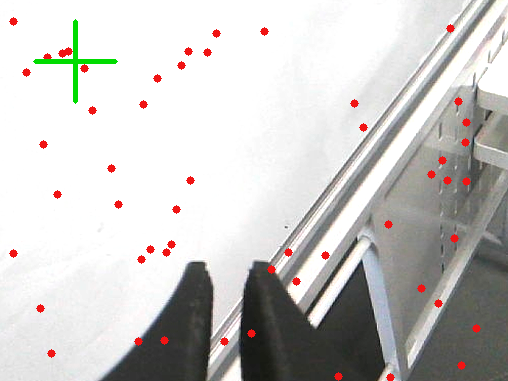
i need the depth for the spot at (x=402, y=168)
It's roughly 0.422 m from the lens.
